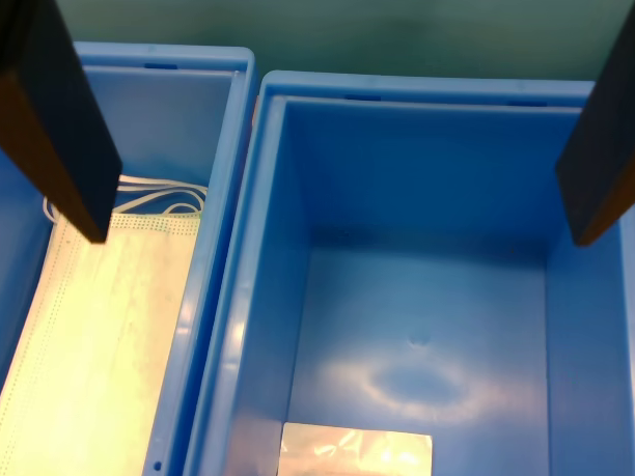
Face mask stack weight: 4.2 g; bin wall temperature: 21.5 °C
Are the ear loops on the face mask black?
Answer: No, they are white.
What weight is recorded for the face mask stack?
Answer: The recorded weight for the face mask stack is 4.2 g.
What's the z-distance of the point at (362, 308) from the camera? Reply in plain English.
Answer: Maybe 0.345 m.
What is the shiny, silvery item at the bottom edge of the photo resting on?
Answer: The floor of a blue plastic bin
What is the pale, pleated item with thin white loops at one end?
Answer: A disposable face mask
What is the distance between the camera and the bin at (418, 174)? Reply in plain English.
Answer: Maybe 0.305 m.
